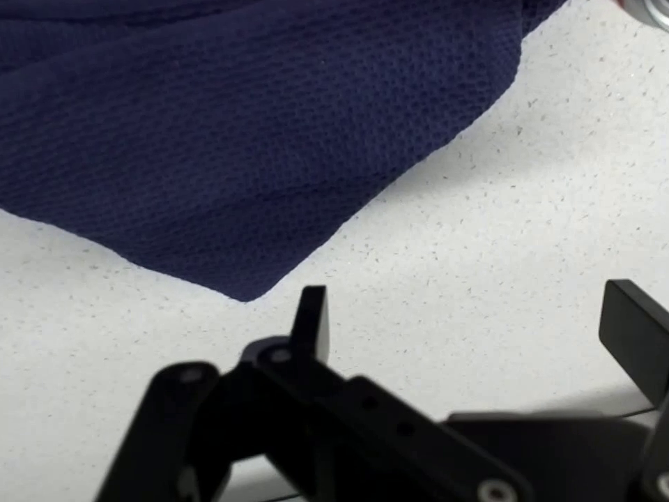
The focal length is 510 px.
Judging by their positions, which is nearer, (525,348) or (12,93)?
(12,93)

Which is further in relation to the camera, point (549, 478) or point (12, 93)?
point (12, 93)

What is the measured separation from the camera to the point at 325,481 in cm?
10.0

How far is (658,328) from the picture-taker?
0.12 m

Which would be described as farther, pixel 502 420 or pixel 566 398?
pixel 566 398

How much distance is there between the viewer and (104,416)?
0.41 metres

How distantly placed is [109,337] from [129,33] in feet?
0.69

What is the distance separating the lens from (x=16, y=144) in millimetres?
218

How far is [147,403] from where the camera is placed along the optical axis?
10.3cm

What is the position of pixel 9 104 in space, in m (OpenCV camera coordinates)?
(-0.126, -0.057, 0.208)

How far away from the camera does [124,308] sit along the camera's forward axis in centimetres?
32.4

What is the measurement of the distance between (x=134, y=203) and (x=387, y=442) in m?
0.20

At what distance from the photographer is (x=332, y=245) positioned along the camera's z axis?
0.998ft

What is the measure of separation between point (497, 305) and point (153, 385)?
0.991 feet

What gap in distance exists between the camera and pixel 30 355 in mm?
348

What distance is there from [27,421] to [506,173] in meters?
0.39

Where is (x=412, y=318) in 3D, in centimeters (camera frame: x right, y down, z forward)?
(5.6, 4.8, 36.5)
